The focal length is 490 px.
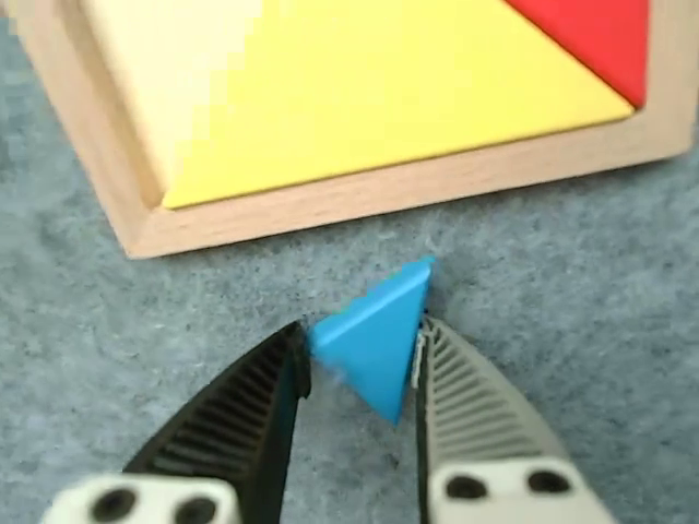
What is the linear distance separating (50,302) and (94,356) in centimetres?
1.8

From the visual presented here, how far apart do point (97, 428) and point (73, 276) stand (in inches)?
1.96

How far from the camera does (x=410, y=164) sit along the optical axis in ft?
0.329

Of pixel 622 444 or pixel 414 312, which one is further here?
pixel 622 444

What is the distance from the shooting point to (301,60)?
91 millimetres

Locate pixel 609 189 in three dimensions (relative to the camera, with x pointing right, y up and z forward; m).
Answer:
(0.058, 0.016, 0.110)

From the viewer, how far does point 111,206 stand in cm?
10.5

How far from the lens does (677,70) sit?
9.1 cm

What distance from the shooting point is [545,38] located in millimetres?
88

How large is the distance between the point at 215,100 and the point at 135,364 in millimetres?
76

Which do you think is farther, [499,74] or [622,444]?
[622,444]

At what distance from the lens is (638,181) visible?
109 millimetres

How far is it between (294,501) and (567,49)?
142 millimetres

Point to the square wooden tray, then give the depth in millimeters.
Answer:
[360,197], 104 millimeters

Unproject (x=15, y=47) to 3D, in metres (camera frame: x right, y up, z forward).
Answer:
(-0.067, 0.043, 0.099)

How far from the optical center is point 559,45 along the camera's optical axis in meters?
0.088

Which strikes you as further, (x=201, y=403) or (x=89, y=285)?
(x=89, y=285)

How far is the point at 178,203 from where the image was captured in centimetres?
10.5
